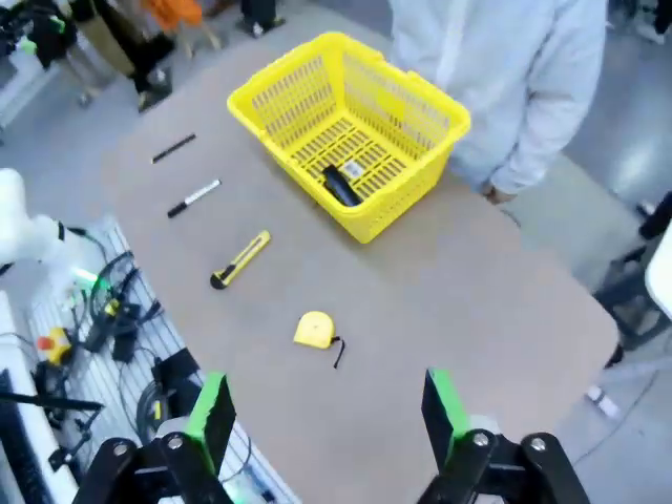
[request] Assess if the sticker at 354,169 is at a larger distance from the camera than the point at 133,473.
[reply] yes
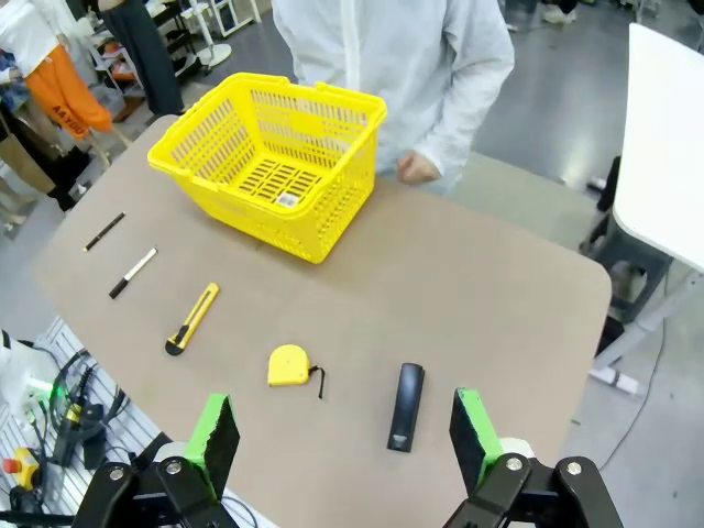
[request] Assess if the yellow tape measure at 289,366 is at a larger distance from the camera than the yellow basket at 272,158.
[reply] no
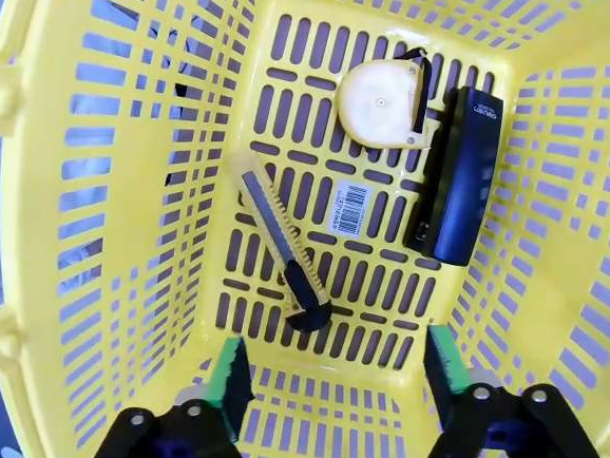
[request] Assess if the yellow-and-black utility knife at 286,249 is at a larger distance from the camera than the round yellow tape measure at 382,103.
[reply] yes
